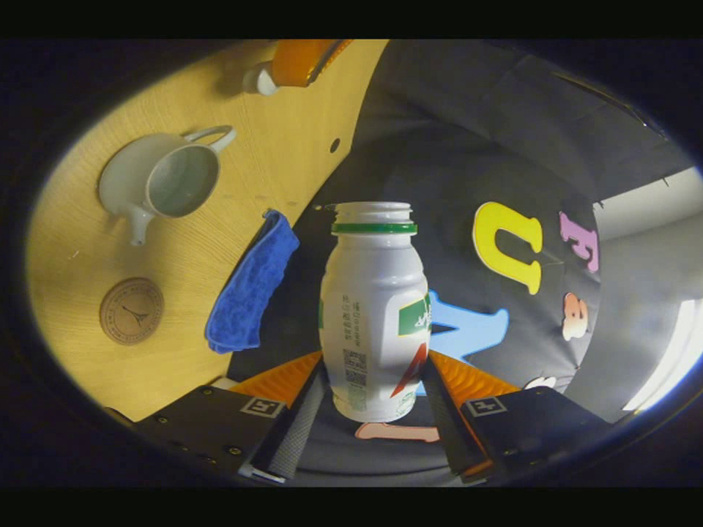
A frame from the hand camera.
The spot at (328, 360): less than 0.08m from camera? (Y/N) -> N
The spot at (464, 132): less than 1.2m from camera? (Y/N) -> Y
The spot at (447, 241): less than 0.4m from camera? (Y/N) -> N
